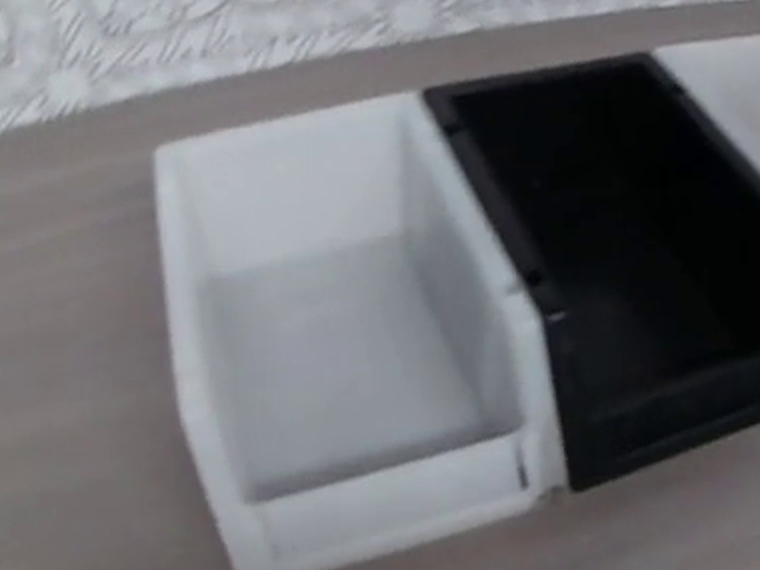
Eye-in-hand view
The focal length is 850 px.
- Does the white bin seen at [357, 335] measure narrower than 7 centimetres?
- no
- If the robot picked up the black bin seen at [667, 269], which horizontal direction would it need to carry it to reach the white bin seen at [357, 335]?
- left
